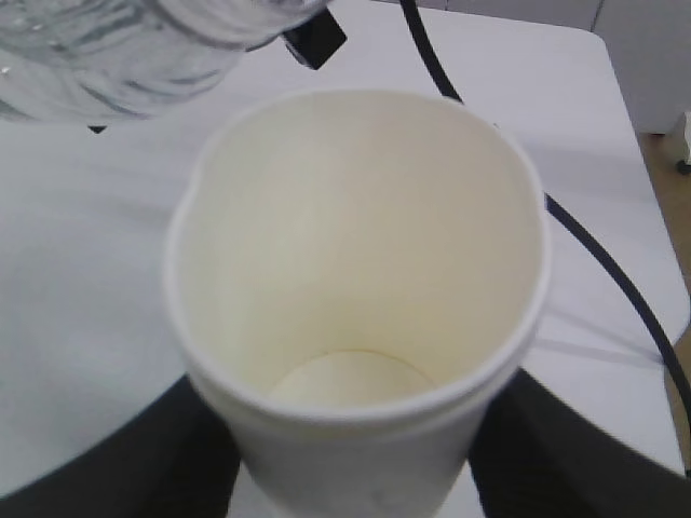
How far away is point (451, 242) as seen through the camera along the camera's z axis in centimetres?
11.4

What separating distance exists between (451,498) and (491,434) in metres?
0.11

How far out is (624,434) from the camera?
0.707 feet

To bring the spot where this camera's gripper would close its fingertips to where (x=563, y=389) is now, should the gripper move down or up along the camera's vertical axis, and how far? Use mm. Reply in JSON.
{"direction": "down", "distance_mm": 32}

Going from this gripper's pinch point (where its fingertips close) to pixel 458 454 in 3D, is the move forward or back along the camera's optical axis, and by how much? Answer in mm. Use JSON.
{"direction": "back", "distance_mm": 23}

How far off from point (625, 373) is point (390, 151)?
18.7cm

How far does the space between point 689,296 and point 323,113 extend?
250 mm

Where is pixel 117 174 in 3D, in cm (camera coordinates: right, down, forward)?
(-14.1, -4.1, 32.9)

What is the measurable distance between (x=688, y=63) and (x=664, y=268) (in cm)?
145.7

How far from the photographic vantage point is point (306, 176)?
0.362 feet

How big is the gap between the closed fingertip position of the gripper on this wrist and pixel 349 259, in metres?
0.03

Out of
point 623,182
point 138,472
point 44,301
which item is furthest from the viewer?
point 623,182

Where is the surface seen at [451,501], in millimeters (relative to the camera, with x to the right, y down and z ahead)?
(38, 92, 190)

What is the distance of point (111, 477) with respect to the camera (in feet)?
0.23

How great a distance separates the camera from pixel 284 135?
0.335ft

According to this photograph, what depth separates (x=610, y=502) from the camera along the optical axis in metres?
0.06

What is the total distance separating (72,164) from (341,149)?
0.28 meters

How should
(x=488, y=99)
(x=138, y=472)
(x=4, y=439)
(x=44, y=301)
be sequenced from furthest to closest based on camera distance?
(x=488, y=99)
(x=44, y=301)
(x=4, y=439)
(x=138, y=472)

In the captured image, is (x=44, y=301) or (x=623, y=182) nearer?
(x=44, y=301)

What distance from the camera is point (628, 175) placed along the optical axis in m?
0.34

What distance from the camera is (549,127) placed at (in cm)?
38.6

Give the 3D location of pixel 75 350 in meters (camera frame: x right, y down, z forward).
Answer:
(-0.118, 0.047, 0.233)

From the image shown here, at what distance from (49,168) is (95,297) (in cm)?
12.2

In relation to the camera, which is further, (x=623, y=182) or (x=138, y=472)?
(x=623, y=182)

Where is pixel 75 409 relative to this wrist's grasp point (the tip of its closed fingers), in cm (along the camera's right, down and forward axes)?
(-11.0, 3.5, 9.2)

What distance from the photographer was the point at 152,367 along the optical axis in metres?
0.23

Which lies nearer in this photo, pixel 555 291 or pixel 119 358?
pixel 119 358
